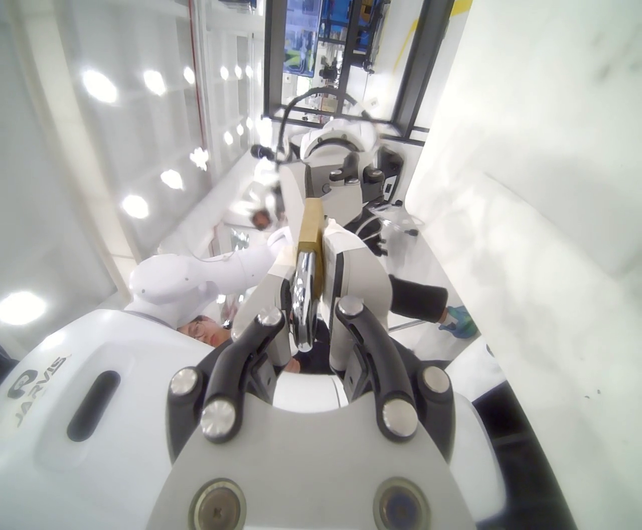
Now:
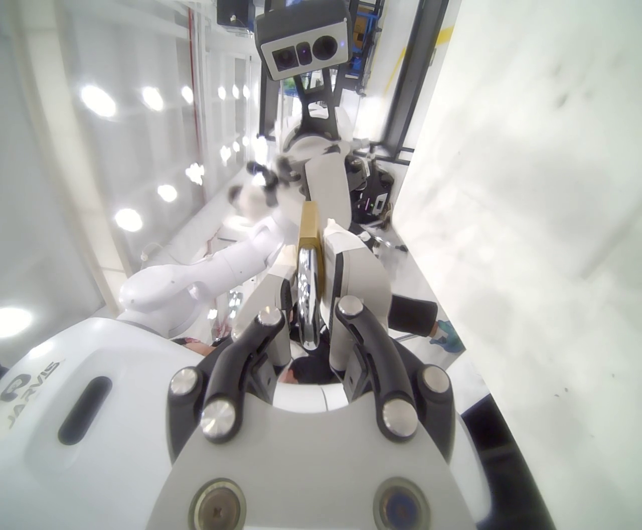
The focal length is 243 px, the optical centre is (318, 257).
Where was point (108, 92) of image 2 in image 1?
[109, 76]
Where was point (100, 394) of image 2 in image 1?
[109, 388]
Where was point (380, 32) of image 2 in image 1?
[389, 4]
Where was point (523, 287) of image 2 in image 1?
[556, 280]
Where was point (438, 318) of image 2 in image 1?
[448, 304]
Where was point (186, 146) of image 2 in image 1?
[190, 130]
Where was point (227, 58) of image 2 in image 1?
[228, 36]
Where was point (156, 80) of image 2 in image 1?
[157, 63]
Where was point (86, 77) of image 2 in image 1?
[87, 62]
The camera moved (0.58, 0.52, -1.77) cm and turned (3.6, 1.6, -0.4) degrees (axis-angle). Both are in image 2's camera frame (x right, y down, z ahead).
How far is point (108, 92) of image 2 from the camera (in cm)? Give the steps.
Match in image 1: (109, 76)
Lens distortion: too large to triangulate
Depth by eye: about 326.6 cm
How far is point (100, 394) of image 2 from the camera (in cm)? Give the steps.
Match in image 1: (109, 388)
Lens distortion: too large to triangulate
Depth by eye: about 24.2 cm
